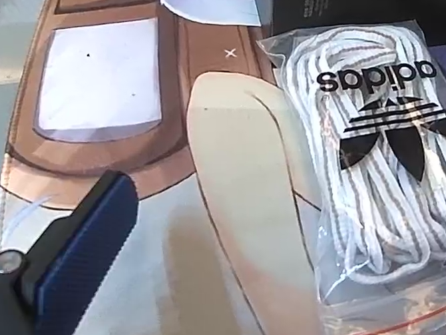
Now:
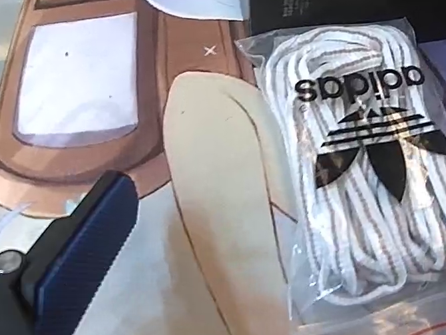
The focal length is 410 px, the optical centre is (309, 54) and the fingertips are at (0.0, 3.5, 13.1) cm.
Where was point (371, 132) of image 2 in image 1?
[389, 119]
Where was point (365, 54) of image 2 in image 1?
[380, 51]
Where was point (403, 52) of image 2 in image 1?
[415, 49]
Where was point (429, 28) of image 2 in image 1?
[436, 33]
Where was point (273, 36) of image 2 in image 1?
[293, 36]
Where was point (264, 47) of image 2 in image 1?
[285, 46]
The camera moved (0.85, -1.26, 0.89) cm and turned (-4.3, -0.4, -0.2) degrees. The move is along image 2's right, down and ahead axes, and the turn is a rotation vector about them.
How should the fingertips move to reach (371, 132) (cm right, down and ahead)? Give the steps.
In image 1: (389, 119)
Lens distortion: small
Without the rotation = (389, 119) rotated by (4.3, 0.4, 0.2) degrees = (391, 88)
Shift in y = 88 - 132 = -44 px
Pixels from centre = 88 - 54 = 34 px
Depth = (focal length · move down - pixels from centre · move ahead) / shift = (410 · (-1.26) - 34 · 0.89) / (-44) = (-516.6 - 30.26) / (-44) = -546.86 / (-44) = 12.4 cm
Right of the camera = (x - centre x) · depth / focal length = (371 - 309) · 12.4 / 410 = 1.9 cm
Down from the camera = (y - centre y) · depth / focal length = (132 - 54) · 12.4 / 410 = 2.4 cm
From the fingertips = (right, down, depth) - fingertips = (1.9, 2.4, 12.4) - (0.0, 3.5, 13.1) = (1.9, -1.1, -0.7) cm
Is that point where the fingertips would close? maybe
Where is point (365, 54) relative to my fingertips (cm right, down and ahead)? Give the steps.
In image 1: (380, 51)
Lens distortion: small
Without the rotation = (380, 51) rotated by (4.3, 0.4, 0.2) degrees = (383, 20)
Shift in y = 20 - 54 = -34 px
Pixels from centre = 20 - 54 = -34 px
Depth = (focal length · move down - pixels from centre · move ahead) / shift = (410 · (-1.26) - (-34) · 0.89) / (-34) = (-516.6 - (-30.26)) / (-34) = -486.34 / (-34) = 14.3 cm
Right of the camera = (x - centre x) · depth / focal length = (365 - 309) · 14.3 / 410 = 2.0 cm
Down from the camera = (y - centre y) · depth / focal length = (54 - 54) · 14.3 / 410 = 0.0 cm
From the fingertips = (right, down, depth) - fingertips = (2.0, 0.0, 14.3) - (0.0, 3.5, 13.1) = (2.0, -3.5, 1.2) cm
Is that point where the fingertips would close? no
